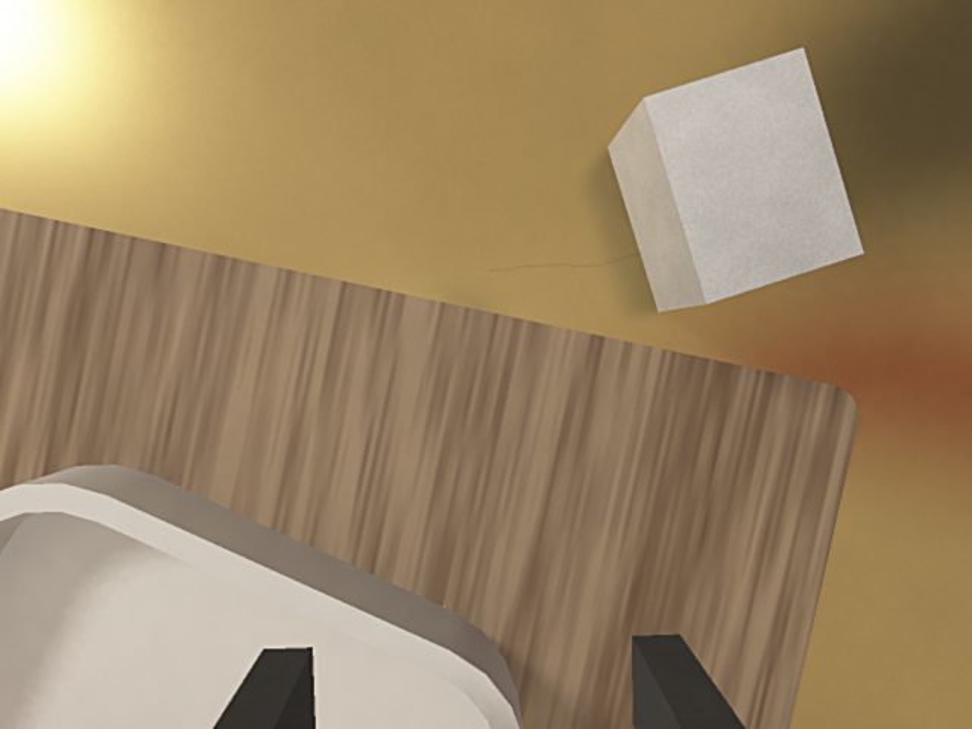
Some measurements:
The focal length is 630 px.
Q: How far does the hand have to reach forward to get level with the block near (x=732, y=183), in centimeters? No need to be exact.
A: 3 centimeters.
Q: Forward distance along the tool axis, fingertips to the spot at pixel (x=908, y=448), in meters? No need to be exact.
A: 0.07 meters.
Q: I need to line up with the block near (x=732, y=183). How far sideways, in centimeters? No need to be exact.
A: Right: 7 centimeters.
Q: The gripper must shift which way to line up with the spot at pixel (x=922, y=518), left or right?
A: Right.
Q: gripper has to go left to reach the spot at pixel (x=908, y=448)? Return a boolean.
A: False
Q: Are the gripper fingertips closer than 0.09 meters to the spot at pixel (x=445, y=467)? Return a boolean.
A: True
